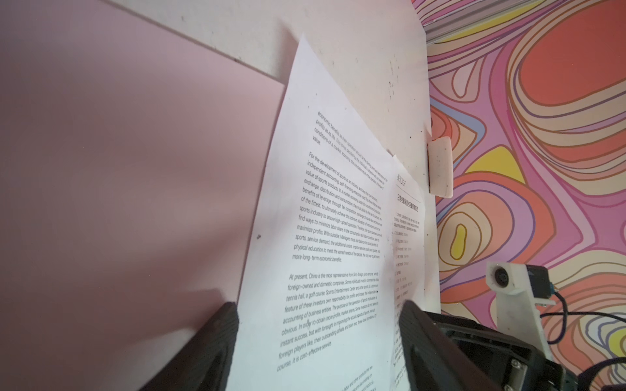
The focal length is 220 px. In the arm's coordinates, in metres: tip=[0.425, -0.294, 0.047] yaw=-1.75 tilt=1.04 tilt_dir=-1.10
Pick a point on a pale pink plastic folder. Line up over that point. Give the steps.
Pale pink plastic folder: pixel (138, 121)
Spot straight below the gripper: (263, 301)
Gap right in the image ≈ -0.057 m
Gap up in the image ≈ 0.071 m
Image right, in the arm's axes = (cos(yaw), sin(yaw)) = (cos(-1.75), sin(-1.75)) = (-0.178, -0.984)
Image up, in the arm's axes = (-sin(yaw), cos(yaw)) = (0.984, -0.178)
Move = gap right × image right + gap up × image up = -0.057 × (-0.178, -0.984) + 0.071 × (0.984, -0.178) = (0.080, 0.043) m
New position = tip + move = (0.425, -0.294) + (0.080, 0.043) = (0.505, -0.251) m
Length of the move = √(0.080² + 0.043²) = 0.091 m
Lined up to begin with (within 0.02 m)? 0.091 ≥ 0.02, so no
